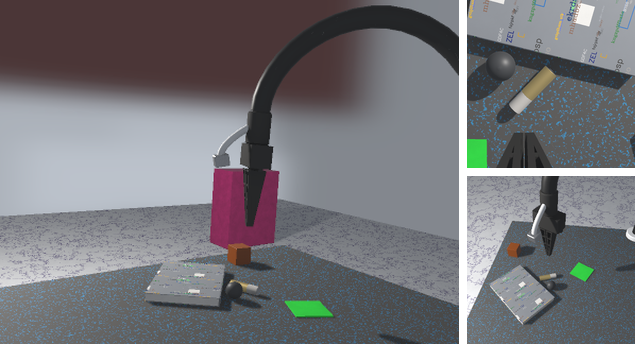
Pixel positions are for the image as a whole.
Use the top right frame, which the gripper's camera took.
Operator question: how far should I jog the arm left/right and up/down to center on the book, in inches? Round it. 2 inches right, then 3 inches up.
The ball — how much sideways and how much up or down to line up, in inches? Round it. 1 inch left, then 1 inch up.
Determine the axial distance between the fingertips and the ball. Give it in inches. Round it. 4 inches.
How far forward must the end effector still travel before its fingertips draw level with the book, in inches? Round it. 5 inches.
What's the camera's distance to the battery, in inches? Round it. 10 inches.
